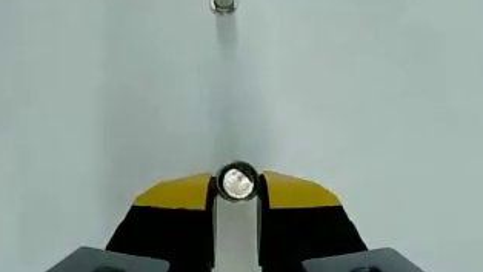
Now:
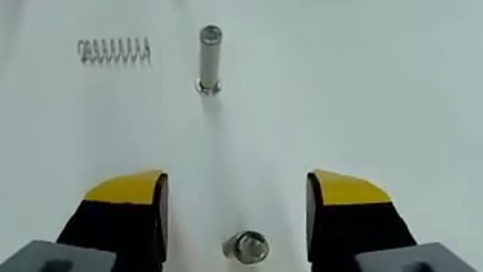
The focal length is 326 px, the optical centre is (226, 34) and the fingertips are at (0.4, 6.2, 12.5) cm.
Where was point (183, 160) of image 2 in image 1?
[190, 83]
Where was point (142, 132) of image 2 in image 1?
[146, 51]
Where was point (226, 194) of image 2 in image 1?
[230, 123]
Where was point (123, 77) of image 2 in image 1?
out of view
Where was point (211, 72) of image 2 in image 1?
out of view
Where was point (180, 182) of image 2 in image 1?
[182, 108]
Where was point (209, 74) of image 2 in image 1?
out of view
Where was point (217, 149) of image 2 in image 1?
[227, 75]
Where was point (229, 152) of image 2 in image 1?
[240, 80]
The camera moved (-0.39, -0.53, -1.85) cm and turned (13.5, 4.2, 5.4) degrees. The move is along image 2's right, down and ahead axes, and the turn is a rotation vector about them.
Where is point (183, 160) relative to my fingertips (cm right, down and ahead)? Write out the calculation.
Same point in image 1: (190, 83)
Lens distortion: too large to triangulate
Depth by eye ≈ 18.5 cm
Right of the camera ≈ -2.6 cm
Down from the camera ≈ 7.6 cm
Offset = (right, down, depth) - fingertips = (-2.6, 7.6, 18.5) - (0.4, 6.2, 12.5) = (-3.0, 1.4, 6.0) cm
Is that point where the fingertips would close? no
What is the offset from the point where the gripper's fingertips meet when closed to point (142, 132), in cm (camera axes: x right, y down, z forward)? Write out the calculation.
Same point in image 1: (146, 51)
Lens distortion: too large to triangulate
Depth by eye ≈ 19.4 cm
Right of the camera ≈ -5.3 cm
Down from the camera ≈ 6.2 cm
Offset = (right, down, depth) - fingertips = (-5.3, 6.2, 19.4) - (0.4, 6.2, 12.5) = (-5.7, 0.0, 6.9) cm
Is that point where the fingertips would close? no
